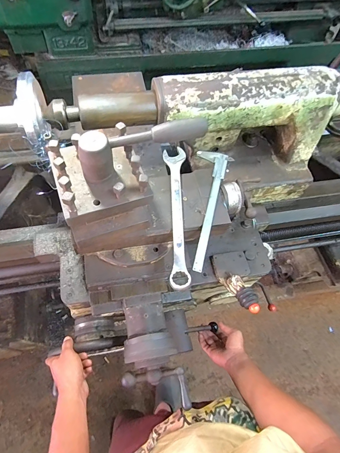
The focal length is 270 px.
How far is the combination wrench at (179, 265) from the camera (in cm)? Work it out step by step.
Opposite edges: (175, 148), (181, 289)
Physical size across the line of sight ≈ 27.6 cm
Size in the image = √((181 − 175)² + (289 − 148)²) = 141 px
Distance = focal length × physical size ÷ size in the image = 270 × 27.6 ÷ 141 = 52.9 cm
